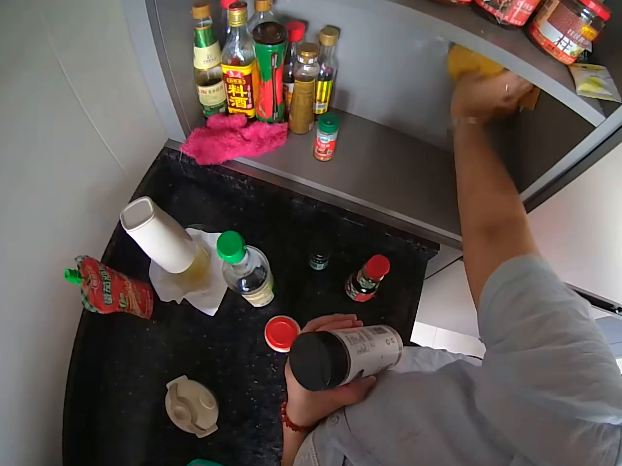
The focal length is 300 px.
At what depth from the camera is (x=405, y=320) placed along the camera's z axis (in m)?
0.531

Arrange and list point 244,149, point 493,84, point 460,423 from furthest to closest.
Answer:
point 244,149 → point 493,84 → point 460,423

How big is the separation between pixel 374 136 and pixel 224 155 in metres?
0.306

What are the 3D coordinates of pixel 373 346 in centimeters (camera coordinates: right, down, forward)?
(5.8, 11.4, 28.0)

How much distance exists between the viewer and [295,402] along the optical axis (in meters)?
0.298

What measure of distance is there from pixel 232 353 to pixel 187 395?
126 millimetres

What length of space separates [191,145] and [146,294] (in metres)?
0.301

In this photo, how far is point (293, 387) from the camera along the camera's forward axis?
0.974ft

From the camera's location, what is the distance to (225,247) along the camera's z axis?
31.4 centimetres

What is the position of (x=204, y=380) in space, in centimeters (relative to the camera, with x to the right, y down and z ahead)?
(-20.7, 26.2, 47.8)

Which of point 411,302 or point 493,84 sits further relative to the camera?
point 411,302

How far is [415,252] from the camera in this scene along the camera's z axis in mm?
531

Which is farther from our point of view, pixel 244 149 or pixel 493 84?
pixel 244 149

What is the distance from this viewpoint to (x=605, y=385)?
0.100 meters

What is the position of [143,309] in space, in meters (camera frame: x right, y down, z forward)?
(-0.318, 0.137, 0.481)

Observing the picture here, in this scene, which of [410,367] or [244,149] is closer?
[410,367]

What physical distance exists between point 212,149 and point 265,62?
211mm

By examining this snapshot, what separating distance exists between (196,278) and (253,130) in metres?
0.288

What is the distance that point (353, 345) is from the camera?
262mm

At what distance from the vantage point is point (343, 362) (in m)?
0.245

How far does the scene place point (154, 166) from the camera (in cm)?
56.7

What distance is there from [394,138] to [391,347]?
1.480 feet

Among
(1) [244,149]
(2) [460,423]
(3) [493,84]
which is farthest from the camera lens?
(1) [244,149]
